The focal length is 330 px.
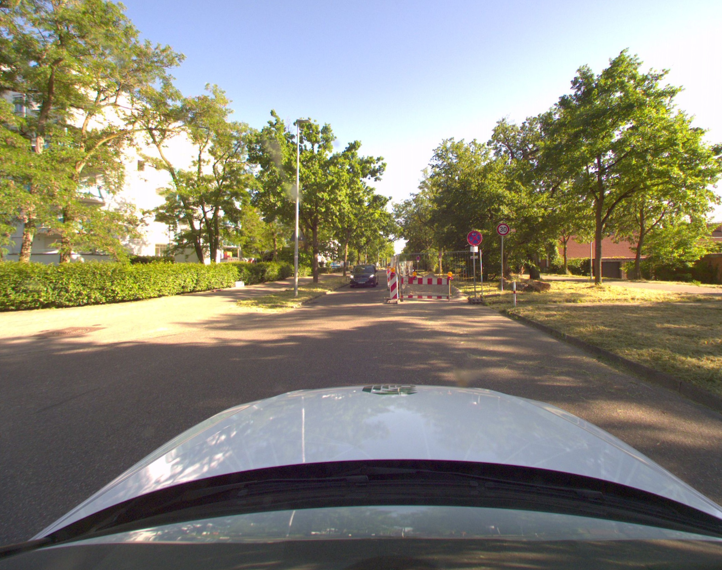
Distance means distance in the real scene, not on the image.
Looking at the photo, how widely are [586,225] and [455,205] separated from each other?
25.3 ft

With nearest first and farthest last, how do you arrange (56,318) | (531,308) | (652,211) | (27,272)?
(531,308)
(56,318)
(27,272)
(652,211)

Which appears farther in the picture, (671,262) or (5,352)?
(671,262)

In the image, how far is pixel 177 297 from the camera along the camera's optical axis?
15.7 meters

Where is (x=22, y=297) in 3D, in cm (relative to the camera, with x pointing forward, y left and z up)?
(1149, 1092, -34)

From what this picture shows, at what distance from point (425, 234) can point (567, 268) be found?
78.0ft

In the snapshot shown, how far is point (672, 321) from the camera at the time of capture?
685 cm

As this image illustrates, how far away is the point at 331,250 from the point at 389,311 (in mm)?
44506

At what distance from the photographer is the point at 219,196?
80.9 ft

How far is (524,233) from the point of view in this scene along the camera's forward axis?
63.0 feet

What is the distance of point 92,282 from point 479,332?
13.5 metres

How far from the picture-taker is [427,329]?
24.6 ft

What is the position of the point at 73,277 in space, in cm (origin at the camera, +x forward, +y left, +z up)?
(1218, 998, 30)

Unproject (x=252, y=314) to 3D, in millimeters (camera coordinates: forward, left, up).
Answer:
(11583, 3680, -975)

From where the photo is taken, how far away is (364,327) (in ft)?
26.4

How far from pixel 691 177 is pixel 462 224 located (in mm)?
13135

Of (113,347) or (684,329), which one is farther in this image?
(113,347)

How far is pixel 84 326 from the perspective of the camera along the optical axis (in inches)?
367

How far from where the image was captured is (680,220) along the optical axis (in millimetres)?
21603

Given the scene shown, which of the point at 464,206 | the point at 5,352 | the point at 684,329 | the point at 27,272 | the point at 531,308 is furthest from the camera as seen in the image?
the point at 464,206

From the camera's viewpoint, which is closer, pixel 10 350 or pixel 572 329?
pixel 572 329

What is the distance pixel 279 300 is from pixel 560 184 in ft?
71.7

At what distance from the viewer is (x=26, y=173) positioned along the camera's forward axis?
1374 cm
